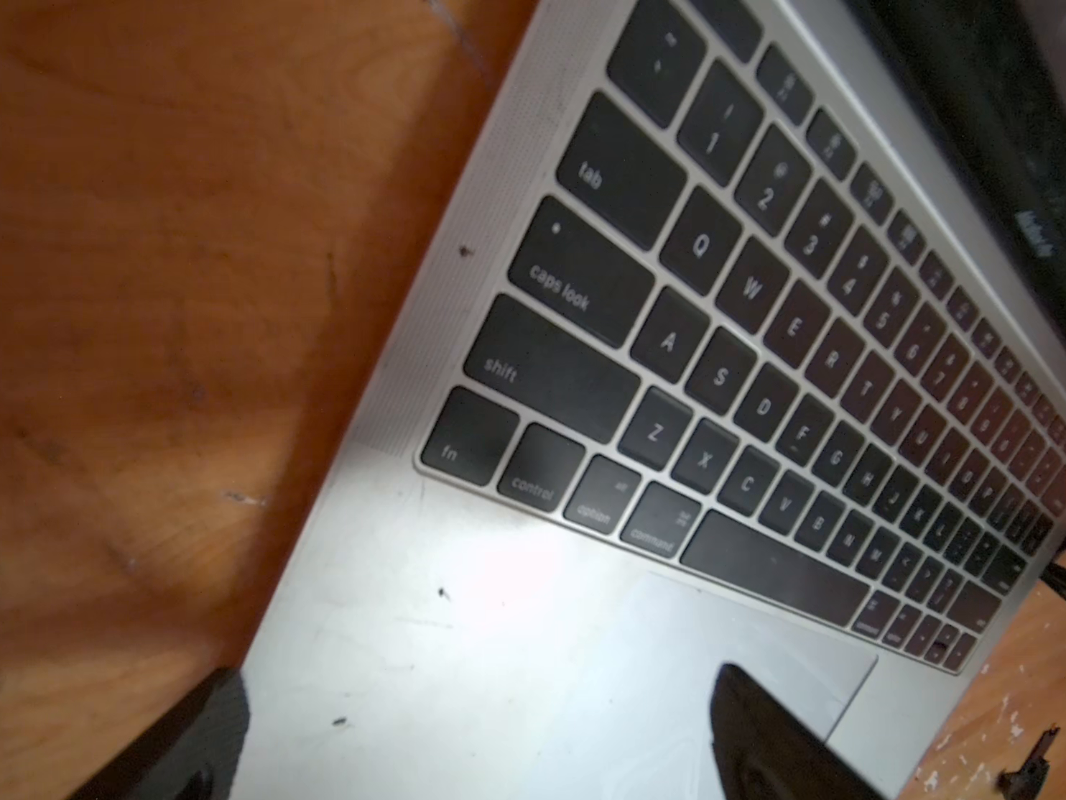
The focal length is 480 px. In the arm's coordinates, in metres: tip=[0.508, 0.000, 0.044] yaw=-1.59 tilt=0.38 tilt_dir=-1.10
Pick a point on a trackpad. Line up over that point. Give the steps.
Trackpad: pixel (622, 777)
Where the gripper would land: (443, 625)
Error right in the image ~ 0.058 m
Error up in the image ~ -0.070 m
Image right, in the arm's axes = (cos(yaw), sin(yaw)) = (cos(-1.59), sin(-1.59)) = (-0.019, -1.000)
Image up, in the arm's axes = (-sin(yaw), cos(yaw)) = (1.000, -0.019)
Move = error right * image right + error up * image up = 0.058 * (-0.019, -1.000) + (-0.070) * (1.000, -0.019) = (-0.071, -0.057) m
New position = tip + move = (0.508, 0.000) + (-0.071, -0.057) = (0.437, -0.057) m
Length of the move = sqrt((-0.071)**2 + (-0.057)**2) = 0.091 m
Lined up before the move (within 0.02 m)? 0.091 >= 0.02, so no
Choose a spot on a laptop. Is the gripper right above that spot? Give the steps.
Laptop: pixel (751, 411)
Where the gripper would land: (443, 625)
Error right in the image ~ 0.082 m
Error up in the image ~ 0.042 m
Image right, in the arm's axes = (cos(yaw), sin(yaw)) = (cos(-1.59), sin(-1.59)) = (-0.019, -1.000)
Image up, in the arm's axes = (-sin(yaw), cos(yaw)) = (1.000, -0.019)
Move = error right * image right + error up * image up = 0.082 * (-0.019, -1.000) + 0.042 * (1.000, -0.019) = (0.040, -0.083) m
New position = tip + move = (0.508, 0.000) + (0.040, -0.083) = (0.548, -0.083) m
Length of the move = sqrt(0.040**2 + (-0.083)**2) = 0.092 m
Lined up (within 0.02 m)? 0.092 >= 0.02, so no
